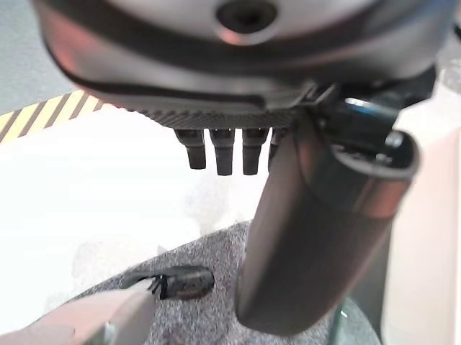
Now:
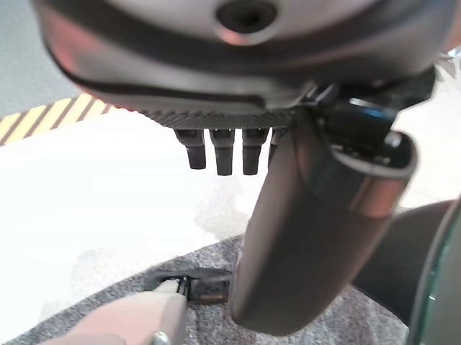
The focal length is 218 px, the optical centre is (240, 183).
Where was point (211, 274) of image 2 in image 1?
[188, 271]
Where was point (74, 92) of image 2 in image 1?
[67, 92]
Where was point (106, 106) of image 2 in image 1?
[97, 105]
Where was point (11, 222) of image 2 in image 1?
out of view
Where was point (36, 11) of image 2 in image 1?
on the gripper
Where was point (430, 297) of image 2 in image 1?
hidden
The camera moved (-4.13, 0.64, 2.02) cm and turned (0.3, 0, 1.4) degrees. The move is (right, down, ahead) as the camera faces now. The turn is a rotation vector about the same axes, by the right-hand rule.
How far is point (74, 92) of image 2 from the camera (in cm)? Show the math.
Match in image 1: (67, 92)
Lens distortion: small
With the camera's turn undone = (67, 92) rotated by (-0.3, 0, -1.4) degrees = (65, 98)
Disparity in x = 65 - 74 = -9 px, too small to triangulate
Estimated depth: about 58.7 cm
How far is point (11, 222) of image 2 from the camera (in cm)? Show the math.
Match in image 1: out of view, so can't triangulate
Estimated depth: about 46.4 cm
